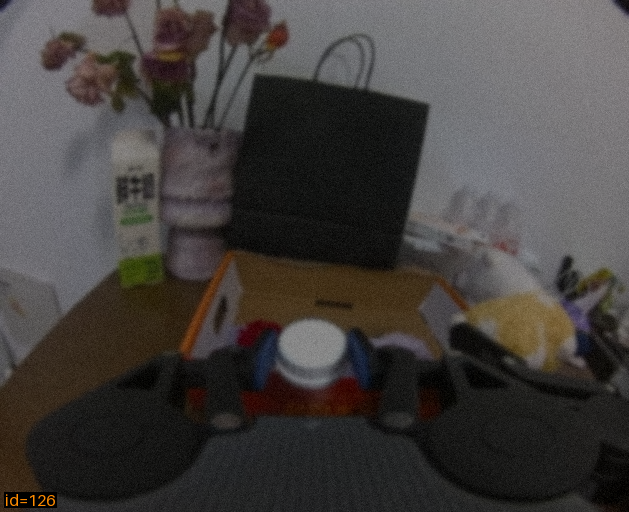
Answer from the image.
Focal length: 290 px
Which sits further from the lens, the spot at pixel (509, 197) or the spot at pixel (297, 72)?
The spot at pixel (509, 197)
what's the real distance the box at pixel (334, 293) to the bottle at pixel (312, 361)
31.8 centimetres
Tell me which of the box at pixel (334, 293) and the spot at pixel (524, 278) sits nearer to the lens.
The spot at pixel (524, 278)
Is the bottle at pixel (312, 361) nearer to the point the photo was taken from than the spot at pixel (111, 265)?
Yes
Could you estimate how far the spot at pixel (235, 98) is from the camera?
44.3 centimetres
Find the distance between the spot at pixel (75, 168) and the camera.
46.5 centimetres
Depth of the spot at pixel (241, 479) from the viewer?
4.1 centimetres
